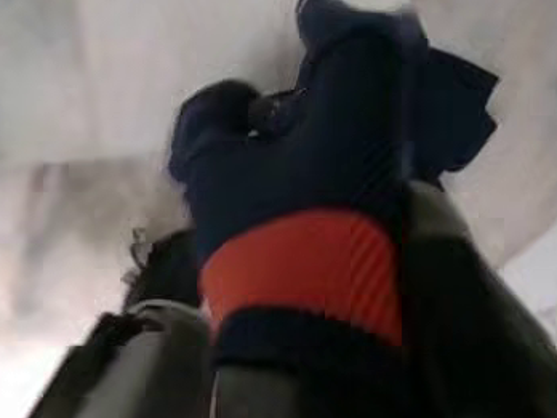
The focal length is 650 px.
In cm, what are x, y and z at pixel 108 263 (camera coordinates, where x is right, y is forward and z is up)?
(-16.7, 62.8, -5.3)

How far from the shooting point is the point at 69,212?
2.027 ft

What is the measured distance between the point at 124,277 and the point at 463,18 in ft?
1.354

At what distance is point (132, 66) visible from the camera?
600mm

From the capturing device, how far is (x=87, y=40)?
0.594 m

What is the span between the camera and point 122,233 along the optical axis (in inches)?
24.55

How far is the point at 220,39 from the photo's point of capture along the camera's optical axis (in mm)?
602

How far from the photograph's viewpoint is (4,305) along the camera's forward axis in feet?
2.063

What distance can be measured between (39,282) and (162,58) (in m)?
0.249

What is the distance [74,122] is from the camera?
60.5 cm

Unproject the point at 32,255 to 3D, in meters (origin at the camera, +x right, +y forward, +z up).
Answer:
(-0.240, 0.623, -0.045)

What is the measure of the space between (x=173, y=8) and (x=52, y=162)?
18.5 centimetres

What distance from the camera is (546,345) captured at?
0.286ft

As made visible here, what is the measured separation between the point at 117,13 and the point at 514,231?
44.7cm

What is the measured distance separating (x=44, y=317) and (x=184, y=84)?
0.269 metres

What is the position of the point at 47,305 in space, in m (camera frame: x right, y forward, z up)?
(-0.229, 0.631, -0.095)

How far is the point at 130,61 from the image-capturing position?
599 mm
